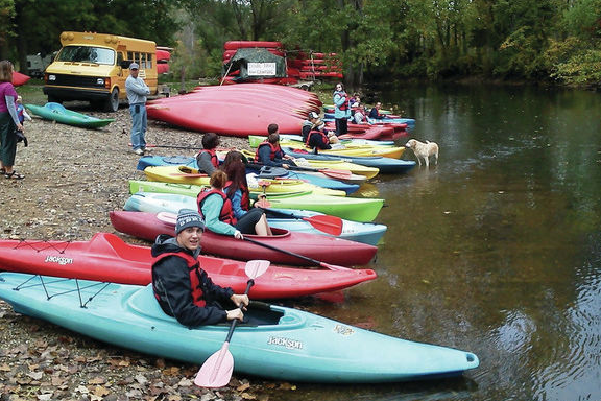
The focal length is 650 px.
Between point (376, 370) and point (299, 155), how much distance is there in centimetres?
870

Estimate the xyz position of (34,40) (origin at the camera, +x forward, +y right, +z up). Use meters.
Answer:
(31.33, -13.09, 7.90)

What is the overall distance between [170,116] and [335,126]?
4674 mm

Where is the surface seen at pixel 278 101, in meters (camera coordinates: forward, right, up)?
(19.98, -0.70, 3.05)

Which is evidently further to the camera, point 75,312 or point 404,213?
point 404,213

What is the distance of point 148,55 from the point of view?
72.0 ft

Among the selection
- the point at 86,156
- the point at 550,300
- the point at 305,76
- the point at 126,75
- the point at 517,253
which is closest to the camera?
the point at 550,300

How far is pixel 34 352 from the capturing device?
5153mm

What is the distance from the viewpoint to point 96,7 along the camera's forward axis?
31324mm

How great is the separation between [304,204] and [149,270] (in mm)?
3456

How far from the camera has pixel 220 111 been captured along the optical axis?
1813 centimetres

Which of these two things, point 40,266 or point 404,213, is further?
point 404,213

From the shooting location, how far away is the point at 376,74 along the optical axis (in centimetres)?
5032

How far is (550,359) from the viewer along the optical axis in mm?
5808

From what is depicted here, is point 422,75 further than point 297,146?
Yes

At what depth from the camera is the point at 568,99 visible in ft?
101

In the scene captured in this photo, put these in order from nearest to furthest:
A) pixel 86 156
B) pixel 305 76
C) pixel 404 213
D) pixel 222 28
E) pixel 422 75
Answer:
1. pixel 404 213
2. pixel 86 156
3. pixel 305 76
4. pixel 222 28
5. pixel 422 75

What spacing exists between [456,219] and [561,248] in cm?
177

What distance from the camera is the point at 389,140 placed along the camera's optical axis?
739 inches

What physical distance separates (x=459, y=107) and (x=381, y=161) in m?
15.9

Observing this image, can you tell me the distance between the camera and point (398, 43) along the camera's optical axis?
37.7 metres

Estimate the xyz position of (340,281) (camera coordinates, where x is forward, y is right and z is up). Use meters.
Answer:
(6.48, 0.40, -0.80)

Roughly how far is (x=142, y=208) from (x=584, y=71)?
98.7 ft
